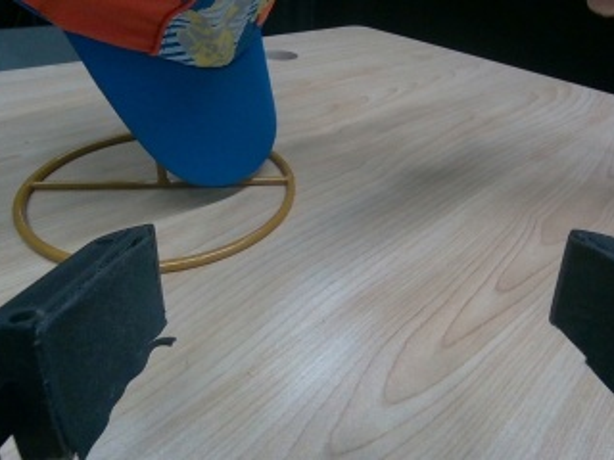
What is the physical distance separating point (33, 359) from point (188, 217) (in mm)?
183

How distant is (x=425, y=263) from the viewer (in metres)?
0.21

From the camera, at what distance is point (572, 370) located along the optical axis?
0.17m

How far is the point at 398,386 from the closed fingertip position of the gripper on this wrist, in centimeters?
7.1

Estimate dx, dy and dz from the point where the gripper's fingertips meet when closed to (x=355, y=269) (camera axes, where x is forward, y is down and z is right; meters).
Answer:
(0.096, 0.012, 0.012)

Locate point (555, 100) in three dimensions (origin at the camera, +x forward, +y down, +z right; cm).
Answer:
(45.0, -14.3, 27.5)

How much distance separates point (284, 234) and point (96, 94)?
0.27m

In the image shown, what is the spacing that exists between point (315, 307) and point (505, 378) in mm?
82

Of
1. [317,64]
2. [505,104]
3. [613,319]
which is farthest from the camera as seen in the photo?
[317,64]

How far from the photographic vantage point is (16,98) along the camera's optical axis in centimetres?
36.5

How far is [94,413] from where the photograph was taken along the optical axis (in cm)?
7.0

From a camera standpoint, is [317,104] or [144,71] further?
[317,104]

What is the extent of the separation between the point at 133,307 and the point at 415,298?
0.14 m

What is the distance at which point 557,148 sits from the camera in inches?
13.58

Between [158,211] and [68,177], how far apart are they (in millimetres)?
74

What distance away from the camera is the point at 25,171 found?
0.27 meters

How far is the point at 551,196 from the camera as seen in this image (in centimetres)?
27.9

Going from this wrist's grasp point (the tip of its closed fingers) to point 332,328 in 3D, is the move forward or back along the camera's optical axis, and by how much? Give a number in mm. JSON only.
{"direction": "forward", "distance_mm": 65}

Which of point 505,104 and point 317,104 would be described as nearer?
point 317,104

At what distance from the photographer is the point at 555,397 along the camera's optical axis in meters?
0.16

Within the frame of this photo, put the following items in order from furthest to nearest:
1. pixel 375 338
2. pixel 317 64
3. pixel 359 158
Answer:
pixel 317 64
pixel 359 158
pixel 375 338

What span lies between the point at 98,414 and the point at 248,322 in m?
0.11

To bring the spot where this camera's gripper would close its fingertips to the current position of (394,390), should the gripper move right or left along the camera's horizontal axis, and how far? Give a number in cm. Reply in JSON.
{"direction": "right", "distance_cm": 2.0}

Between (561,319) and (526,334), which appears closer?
(561,319)

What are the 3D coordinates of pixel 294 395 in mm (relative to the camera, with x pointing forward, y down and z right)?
(152, 61, -4)

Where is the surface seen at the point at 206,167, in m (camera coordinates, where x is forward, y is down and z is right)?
(0.235, -0.035, -0.056)

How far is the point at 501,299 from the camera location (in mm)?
197
